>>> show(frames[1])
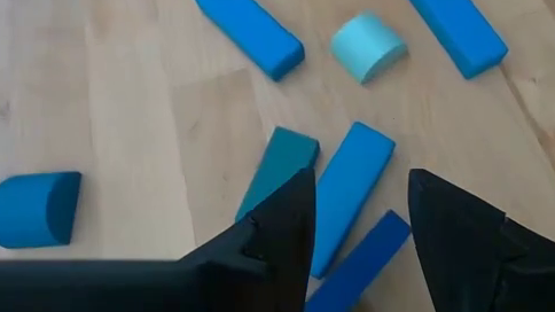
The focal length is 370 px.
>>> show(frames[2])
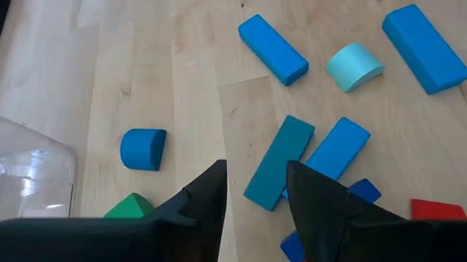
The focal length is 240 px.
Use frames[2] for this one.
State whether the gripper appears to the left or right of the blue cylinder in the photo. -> right
